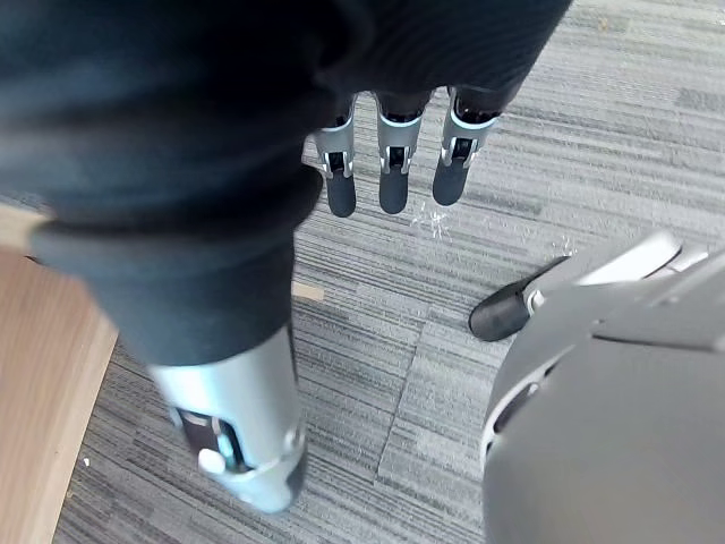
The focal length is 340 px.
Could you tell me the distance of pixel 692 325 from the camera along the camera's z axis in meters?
0.107

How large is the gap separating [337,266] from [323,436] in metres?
0.289

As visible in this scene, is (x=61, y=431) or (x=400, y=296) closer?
(x=400, y=296)

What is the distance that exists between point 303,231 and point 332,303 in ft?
0.472

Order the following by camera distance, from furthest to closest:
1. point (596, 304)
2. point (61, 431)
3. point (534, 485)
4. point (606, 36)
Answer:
point (61, 431)
point (606, 36)
point (596, 304)
point (534, 485)

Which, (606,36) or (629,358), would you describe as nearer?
(629,358)

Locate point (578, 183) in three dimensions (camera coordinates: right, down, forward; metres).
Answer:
(0.344, -0.157, 0.525)

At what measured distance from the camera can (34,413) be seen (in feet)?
2.158

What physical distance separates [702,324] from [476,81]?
10.6 cm

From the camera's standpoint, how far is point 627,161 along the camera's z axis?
512 millimetres

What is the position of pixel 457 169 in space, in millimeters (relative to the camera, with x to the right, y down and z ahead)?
(50, -56, 166)

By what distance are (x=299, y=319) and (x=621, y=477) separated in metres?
0.549

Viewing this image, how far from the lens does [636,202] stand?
503 mm

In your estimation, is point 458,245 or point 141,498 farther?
point 141,498

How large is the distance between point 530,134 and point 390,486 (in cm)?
60.4

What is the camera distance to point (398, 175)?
0.183 m

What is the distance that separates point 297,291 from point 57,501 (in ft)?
2.139

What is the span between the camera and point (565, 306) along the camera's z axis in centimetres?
19.8

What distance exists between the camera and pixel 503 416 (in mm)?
142

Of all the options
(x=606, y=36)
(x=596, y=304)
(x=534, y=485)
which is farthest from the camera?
(x=606, y=36)

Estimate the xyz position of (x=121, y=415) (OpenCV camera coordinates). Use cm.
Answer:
(-45.9, 25.8, 68.3)

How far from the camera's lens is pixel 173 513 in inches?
24.81

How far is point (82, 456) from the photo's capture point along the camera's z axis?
695mm
